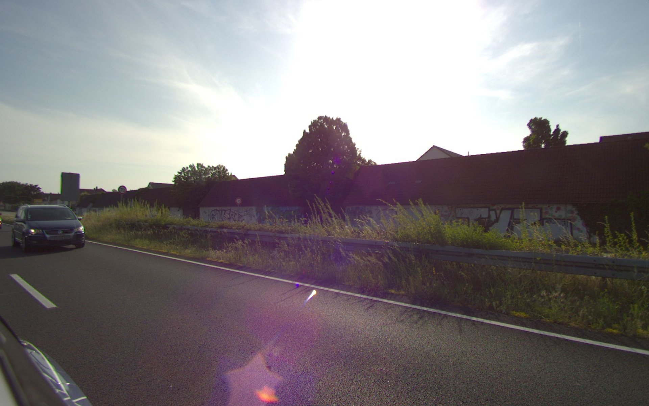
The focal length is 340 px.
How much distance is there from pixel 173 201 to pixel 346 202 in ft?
137

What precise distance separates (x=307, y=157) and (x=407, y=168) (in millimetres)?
9514

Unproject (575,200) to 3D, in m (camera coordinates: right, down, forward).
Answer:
(15.94, -0.10, 20.98)

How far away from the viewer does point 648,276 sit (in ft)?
15.6

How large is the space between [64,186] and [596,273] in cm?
3351

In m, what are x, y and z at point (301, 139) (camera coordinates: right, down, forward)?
(-1.89, -6.22, 34.59)

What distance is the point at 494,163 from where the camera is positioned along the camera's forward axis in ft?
87.2

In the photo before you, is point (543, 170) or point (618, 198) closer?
point (618, 198)

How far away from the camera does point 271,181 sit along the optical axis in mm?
45942

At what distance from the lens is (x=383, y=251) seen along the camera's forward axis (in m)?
7.49

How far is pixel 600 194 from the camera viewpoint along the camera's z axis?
67.0ft

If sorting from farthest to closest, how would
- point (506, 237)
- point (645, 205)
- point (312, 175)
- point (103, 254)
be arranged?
point (312, 175) > point (645, 205) > point (103, 254) > point (506, 237)

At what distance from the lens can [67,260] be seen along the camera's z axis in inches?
388

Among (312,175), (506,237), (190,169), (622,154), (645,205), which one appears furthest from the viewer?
(190,169)

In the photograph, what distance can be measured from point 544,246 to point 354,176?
3069cm

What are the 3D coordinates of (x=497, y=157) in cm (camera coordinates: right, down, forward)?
(1414, -344, 2679)

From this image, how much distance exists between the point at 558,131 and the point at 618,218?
1620 cm

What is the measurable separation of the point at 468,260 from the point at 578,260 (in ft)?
5.36

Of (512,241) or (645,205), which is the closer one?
(512,241)

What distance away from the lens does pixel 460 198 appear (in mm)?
26001

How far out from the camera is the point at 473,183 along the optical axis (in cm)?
2636

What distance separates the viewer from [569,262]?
5.47 meters

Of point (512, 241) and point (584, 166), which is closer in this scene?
point (512, 241)
